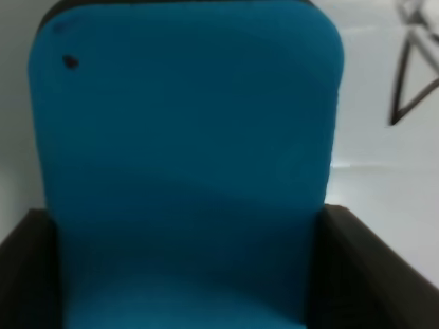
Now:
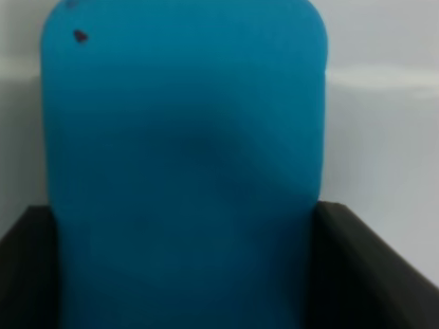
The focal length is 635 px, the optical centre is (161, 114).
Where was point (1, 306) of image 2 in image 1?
on the gripper
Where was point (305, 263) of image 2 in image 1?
on the gripper
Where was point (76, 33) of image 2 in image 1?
moved
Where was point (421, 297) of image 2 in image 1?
on the gripper
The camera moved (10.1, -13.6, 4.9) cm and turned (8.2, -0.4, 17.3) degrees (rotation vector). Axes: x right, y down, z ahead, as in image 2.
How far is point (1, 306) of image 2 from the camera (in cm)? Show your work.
Same point in image 1: it moves with the camera, so can't triangulate
Depth ≈ 8.5 cm
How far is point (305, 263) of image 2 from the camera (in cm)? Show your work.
Same point in image 1: it moves with the camera, so can't triangulate
Depth ≈ 11.3 cm
